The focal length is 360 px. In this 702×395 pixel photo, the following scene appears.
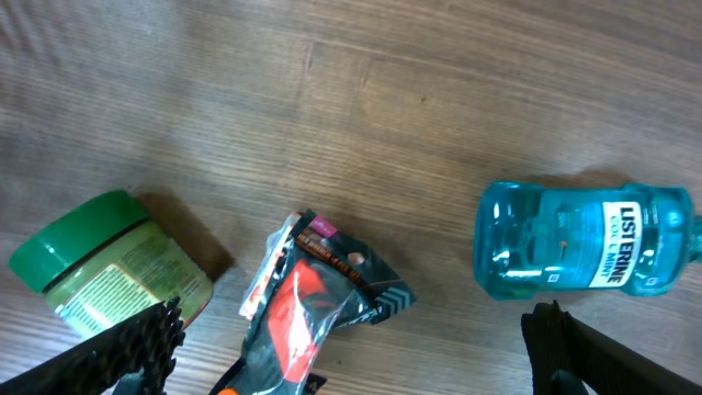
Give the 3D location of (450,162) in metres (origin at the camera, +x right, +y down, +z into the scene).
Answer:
(0.067, -0.024, 0.241)

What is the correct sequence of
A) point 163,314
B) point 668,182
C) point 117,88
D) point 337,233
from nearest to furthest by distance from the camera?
1. point 163,314
2. point 337,233
3. point 117,88
4. point 668,182

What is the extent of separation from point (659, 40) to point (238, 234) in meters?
0.309

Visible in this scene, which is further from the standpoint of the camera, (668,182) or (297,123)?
(668,182)

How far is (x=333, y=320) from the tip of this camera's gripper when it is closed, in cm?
11.2

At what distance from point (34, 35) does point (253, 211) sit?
165 mm

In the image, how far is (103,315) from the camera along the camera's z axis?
0.177m

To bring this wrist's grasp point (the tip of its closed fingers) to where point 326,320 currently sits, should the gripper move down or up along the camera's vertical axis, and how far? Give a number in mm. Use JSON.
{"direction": "down", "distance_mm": 35}

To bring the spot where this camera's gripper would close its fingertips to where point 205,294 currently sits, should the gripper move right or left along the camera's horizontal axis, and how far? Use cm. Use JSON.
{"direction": "left", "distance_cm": 8.5}

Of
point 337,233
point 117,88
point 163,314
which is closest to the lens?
point 163,314

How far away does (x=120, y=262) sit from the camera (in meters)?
0.180

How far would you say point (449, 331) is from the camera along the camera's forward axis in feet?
0.876

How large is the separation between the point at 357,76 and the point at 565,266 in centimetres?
17.7

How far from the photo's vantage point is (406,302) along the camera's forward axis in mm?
198

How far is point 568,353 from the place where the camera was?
77mm

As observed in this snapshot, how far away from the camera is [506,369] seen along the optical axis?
27.7 cm

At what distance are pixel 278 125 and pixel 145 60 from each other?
89mm

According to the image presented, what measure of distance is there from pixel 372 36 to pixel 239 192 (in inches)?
5.17

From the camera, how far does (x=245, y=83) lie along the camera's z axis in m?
0.223

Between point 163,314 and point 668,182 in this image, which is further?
point 668,182

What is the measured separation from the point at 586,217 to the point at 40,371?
0.256 m

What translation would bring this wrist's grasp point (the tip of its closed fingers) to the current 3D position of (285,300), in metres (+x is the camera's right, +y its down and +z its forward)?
(-0.037, 0.025, 0.109)

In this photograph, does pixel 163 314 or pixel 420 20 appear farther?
pixel 420 20

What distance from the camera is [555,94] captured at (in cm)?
23.6

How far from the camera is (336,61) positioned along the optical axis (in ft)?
0.733

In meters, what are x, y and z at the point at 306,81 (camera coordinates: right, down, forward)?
(-0.028, -0.074, 0.225)

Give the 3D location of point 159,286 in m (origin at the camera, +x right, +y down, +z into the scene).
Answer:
(-0.102, 0.047, 0.188)
